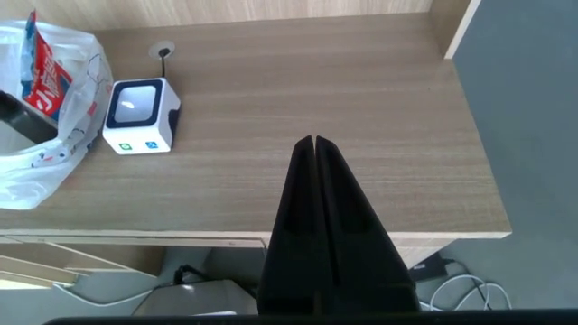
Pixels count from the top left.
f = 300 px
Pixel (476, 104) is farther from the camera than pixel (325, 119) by 84 cm.
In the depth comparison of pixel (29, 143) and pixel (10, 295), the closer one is pixel (29, 143).
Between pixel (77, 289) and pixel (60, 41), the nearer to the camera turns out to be pixel (60, 41).
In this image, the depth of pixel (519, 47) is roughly 149 cm.
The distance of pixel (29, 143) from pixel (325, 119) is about 52 cm.
